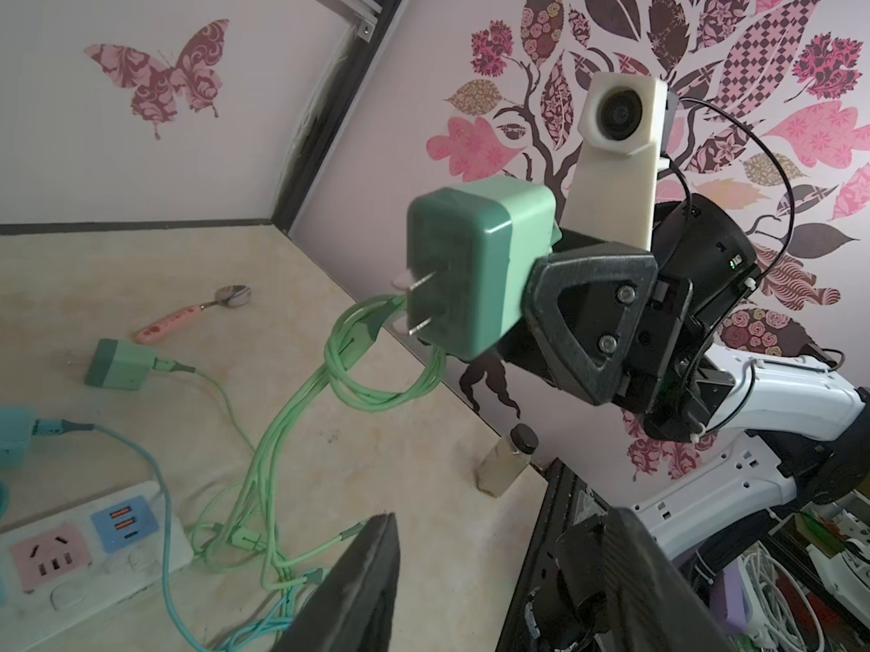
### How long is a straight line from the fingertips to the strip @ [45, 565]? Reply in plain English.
Distance from the fingertips to the strip @ [45, 565]: 382 mm.

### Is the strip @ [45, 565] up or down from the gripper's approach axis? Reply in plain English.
Go down.

